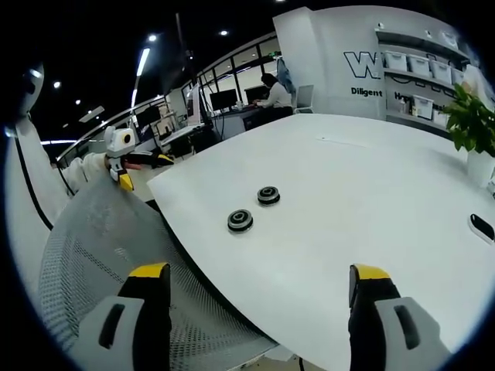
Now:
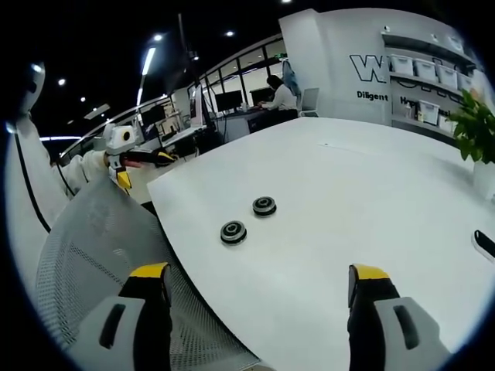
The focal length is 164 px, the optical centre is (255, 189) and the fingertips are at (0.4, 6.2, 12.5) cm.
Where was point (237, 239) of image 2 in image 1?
[244, 227]
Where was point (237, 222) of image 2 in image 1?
[244, 210]
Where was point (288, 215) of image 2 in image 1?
[291, 204]
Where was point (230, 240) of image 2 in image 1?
[238, 228]
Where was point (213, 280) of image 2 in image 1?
[222, 268]
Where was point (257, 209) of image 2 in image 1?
[262, 197]
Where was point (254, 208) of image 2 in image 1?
[259, 197]
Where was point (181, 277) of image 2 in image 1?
[187, 270]
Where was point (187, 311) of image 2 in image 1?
[194, 303]
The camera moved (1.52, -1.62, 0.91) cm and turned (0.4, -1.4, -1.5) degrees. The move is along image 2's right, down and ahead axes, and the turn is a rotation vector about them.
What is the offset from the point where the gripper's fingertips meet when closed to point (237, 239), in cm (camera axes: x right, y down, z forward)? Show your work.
In image 1: (244, 227)
Lens distortion: too large to triangulate
Depth by eye ≈ 24.9 cm
Right of the camera ≈ -2.8 cm
Down from the camera ≈ 7.9 cm
Offset = (right, down, depth) − fingertips = (-2.8, 7.9, 24.9) − (0.4, 6.2, 12.5) = (-3.2, 1.7, 12.4) cm
Would closing now pinch that exact spot? no
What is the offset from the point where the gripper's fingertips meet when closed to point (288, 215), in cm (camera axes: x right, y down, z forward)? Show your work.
In image 1: (291, 204)
Lens distortion: small
With the camera's turn undone = (291, 204) rotated by (-0.4, 1.4, 1.5) degrees = (295, 206)
Parallax in y = 206 − 215 = -9 px, too small to triangulate
Depth by eye ≈ 28.8 cm
Right of the camera = (x − centre x) × depth ÷ focal length = (288 − 255) × 28.8 ÷ 164 = 5.8 cm
Down from the camera = (y − centre y) × depth ÷ focal length = (215 − 189) × 28.8 ÷ 164 = 4.6 cm
Offset = (right, down, depth) − fingertips = (5.8, 4.6, 28.8) − (0.4, 6.2, 12.5) = (5.4, -1.6, 16.3) cm
Would closing now pinch that exact spot? no
